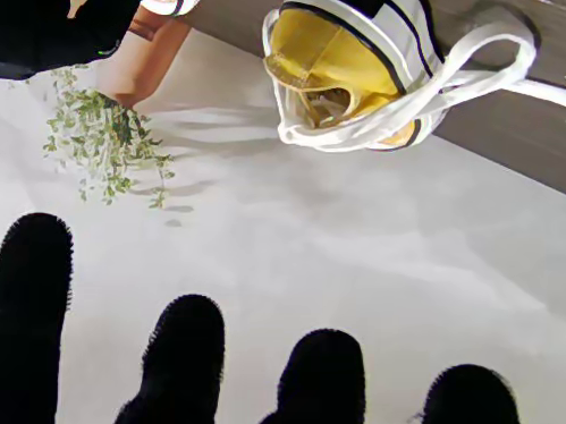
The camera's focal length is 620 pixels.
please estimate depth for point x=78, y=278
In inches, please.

About 26.7 in.

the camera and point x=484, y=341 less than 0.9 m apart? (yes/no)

Yes.

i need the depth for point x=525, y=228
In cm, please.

Maybe 59.8 cm.

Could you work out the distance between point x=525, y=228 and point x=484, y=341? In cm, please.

The distance is about 10.2 cm.

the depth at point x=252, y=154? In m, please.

Depth: 0.634 m.

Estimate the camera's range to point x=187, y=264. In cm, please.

I'd say 64.5 cm.

